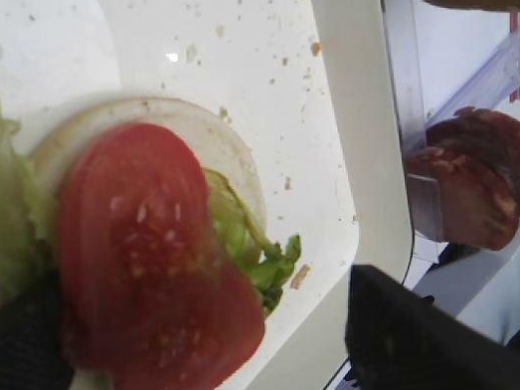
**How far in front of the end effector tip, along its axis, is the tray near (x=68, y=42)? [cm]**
3.4 cm

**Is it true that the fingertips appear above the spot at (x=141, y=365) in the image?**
Yes

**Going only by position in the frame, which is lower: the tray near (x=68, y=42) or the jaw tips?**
The jaw tips

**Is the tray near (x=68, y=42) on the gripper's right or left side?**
Left

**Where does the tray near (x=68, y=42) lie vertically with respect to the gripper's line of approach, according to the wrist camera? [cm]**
Up 5.9 cm

